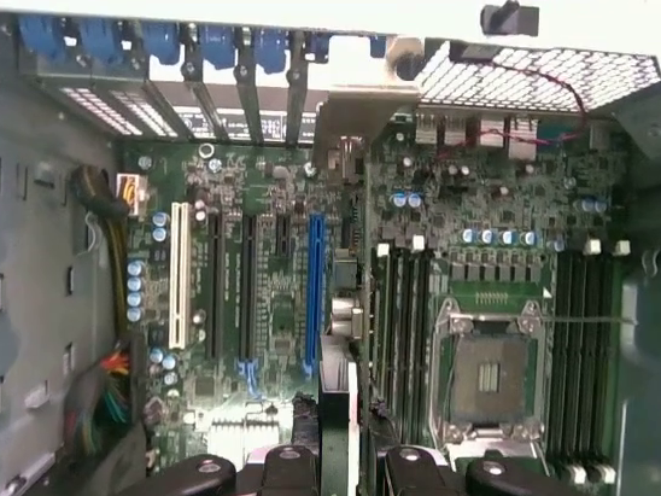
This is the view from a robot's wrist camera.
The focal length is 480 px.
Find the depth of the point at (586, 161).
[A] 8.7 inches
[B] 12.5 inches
[B]

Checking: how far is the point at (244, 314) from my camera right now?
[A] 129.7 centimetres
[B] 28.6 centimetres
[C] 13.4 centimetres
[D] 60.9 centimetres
[B]

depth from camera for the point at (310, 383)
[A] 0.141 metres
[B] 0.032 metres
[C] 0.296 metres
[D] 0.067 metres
[C]

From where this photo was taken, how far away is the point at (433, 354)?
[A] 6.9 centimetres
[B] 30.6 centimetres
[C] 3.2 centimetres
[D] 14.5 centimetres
[B]

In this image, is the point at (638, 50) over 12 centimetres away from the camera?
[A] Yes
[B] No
[A]

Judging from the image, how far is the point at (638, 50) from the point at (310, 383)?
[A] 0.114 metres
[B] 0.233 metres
[B]

